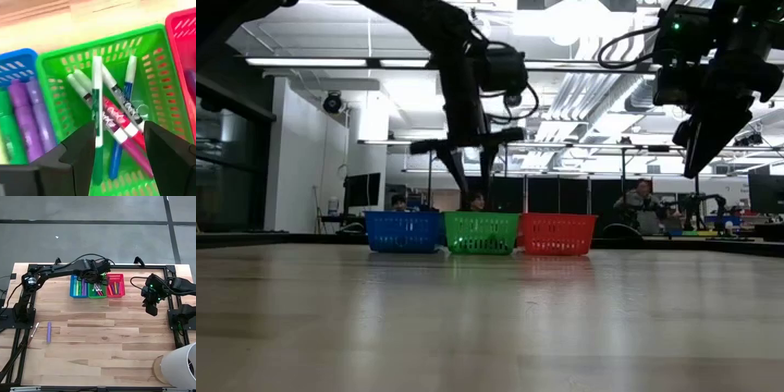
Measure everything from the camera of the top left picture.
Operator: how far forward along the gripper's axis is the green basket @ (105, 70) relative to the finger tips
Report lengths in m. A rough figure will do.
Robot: Around 0.07 m.
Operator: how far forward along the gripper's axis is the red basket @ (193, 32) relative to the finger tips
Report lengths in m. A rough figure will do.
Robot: Around 0.11 m.
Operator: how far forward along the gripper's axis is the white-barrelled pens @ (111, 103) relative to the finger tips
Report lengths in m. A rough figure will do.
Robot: Around 0.07 m.
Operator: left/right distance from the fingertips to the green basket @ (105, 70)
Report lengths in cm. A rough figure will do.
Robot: 1 cm left.
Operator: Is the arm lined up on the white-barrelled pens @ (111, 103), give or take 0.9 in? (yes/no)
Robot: Yes.
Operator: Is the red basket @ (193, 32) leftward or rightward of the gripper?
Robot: Right.
